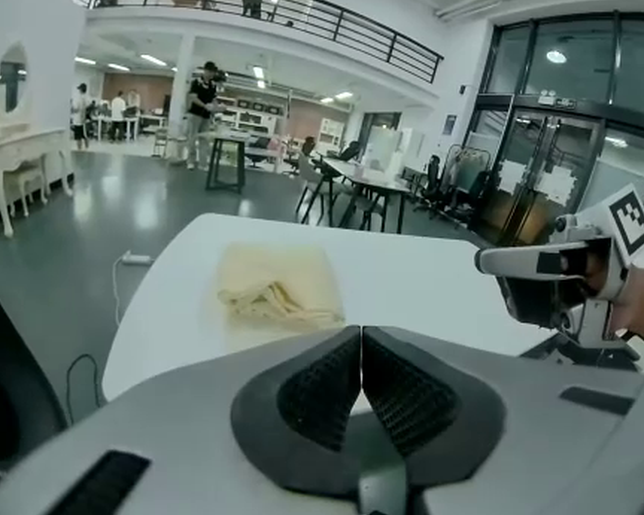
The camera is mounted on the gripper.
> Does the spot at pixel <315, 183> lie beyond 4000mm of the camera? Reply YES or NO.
NO
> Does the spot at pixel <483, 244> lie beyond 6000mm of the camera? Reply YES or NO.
NO
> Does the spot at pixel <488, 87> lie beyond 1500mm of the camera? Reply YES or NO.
YES
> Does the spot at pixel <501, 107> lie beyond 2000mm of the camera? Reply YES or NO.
YES
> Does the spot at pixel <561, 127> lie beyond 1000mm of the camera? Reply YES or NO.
YES
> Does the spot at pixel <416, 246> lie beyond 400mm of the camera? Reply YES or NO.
YES
